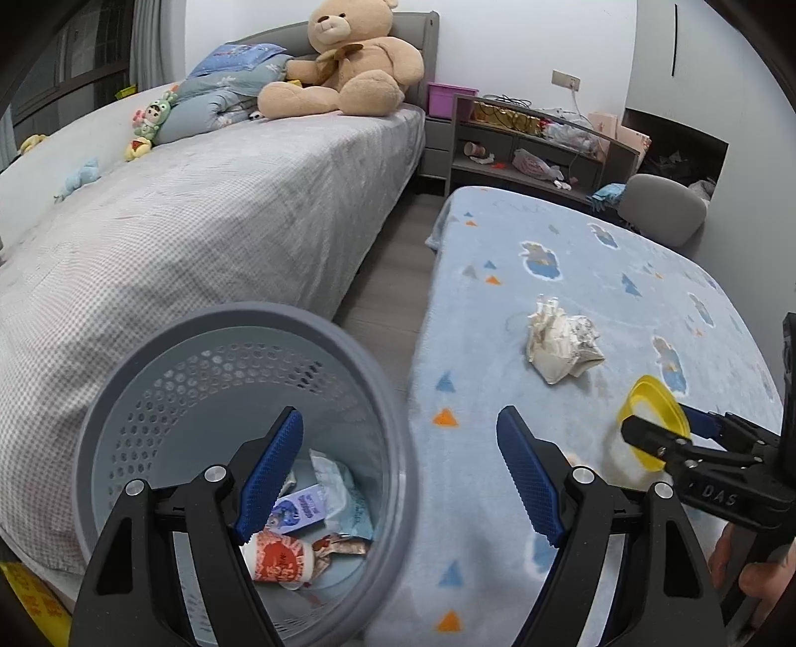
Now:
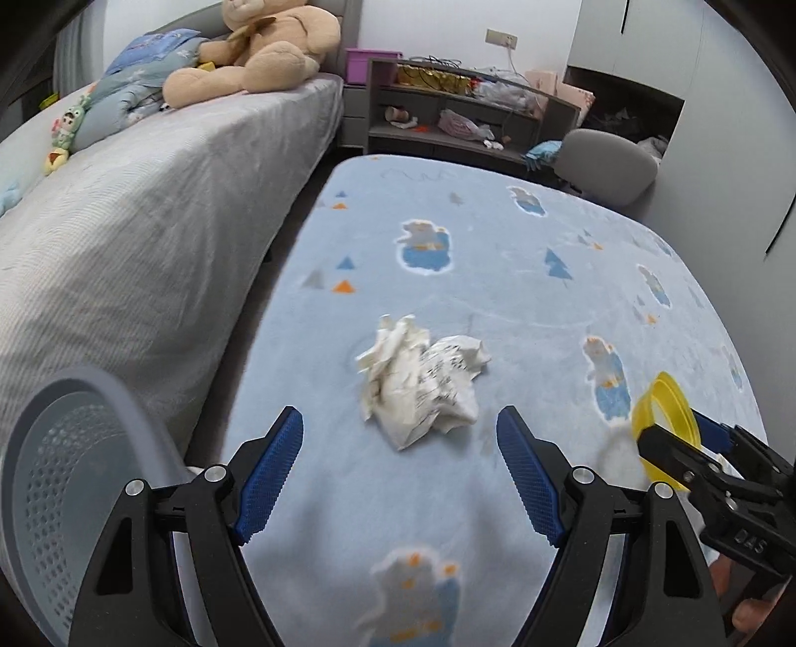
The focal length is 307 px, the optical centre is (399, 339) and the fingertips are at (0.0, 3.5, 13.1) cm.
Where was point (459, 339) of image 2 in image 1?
[582, 317]
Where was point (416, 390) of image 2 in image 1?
[568, 339]
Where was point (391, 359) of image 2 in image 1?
[551, 318]
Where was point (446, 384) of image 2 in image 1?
[585, 336]
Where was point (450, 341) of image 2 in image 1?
[579, 316]
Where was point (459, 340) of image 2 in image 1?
[583, 317]
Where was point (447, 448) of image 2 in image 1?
[578, 389]
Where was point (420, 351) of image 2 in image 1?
[565, 318]
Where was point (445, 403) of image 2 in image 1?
[585, 348]
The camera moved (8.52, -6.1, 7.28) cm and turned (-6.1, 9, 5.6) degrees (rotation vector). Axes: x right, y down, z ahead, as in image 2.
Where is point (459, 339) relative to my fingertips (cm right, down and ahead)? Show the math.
In image 1: (582, 317)
Lens distortion: too large to triangulate
Estimated depth ≈ 18.7 cm
Right of the camera = (x - centre x) · depth / focal length = (459 - 399) · 18.7 / 307 = 3.7 cm
Down from the camera = (y - centre y) · depth / focal length = (339 - 339) · 18.7 / 307 = 0.0 cm
Offset = (right, down, depth) - fingertips = (3.7, 0.0, 18.7) - (0.0, 3.5, 13.1) = (3.7, -3.5, 5.6) cm
Between the fingers? no
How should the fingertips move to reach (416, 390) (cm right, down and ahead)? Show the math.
In image 1: (568, 339)
Lens distortion: noticeable, but triangulation still works here
With the camera's turn undone = (568, 339) rotated by (6.1, -9, -5.6) degrees = (509, 294)
Disparity in y = 294 - 390 = -96 px
Pixels from centre = 294 - 339 = -45 px
Depth = (focal length · move down - pixels from centre · move ahead) / disparity = (307 · (-6.1) - (-45) · 7.28) / (-96) = (-1872.7 - (-327.6)) / (-96) = -1545.1 / (-96) = 16.1 cm
Right of the camera = (x - centre x) · depth / focal length = (416 - 399) · 16.1 / 307 = 0.9 cm
Down from the camera = (y - centre y) · depth / focal length = (390 - 339) · 16.1 / 307 = 2.7 cm
Offset = (right, down, depth) - fingertips = (0.9, 2.7, 16.1) - (0.0, 3.5, 13.1) = (0.9, -0.8, 3.0) cm
Between the fingers? no
